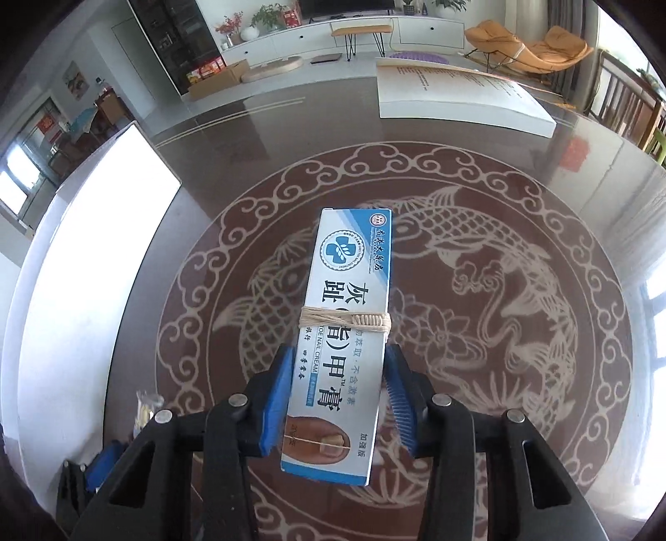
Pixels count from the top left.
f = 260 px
Q: Say the depth of the point at <220, 115>. In inches, please. Answer in a sentence.
A: The point at <220, 115> sits 12.7in from the camera.
Q: Range to the point at <296, 155> in inches? Answer in a sentence.
A: The point at <296, 155> lies at roughly 8.7in from the camera.
Q: Judging by depth only, is the flat white box at <458, 96> nearer to the viewer than the dark patterned table at <520, 200>? Return a boolean.
A: false
